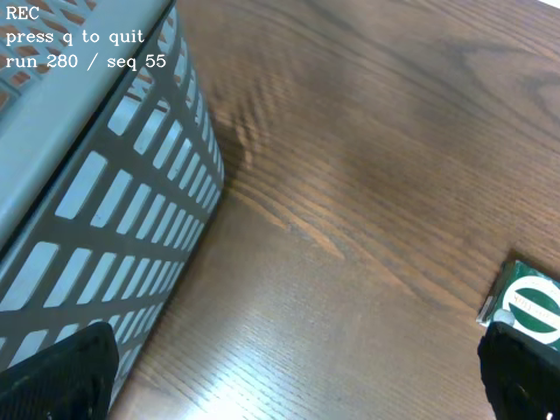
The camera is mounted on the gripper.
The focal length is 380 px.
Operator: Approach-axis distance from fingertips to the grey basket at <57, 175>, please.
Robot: 0.03 m
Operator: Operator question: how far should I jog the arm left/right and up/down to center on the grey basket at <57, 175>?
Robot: Left: 0.07 m, up: 0.03 m
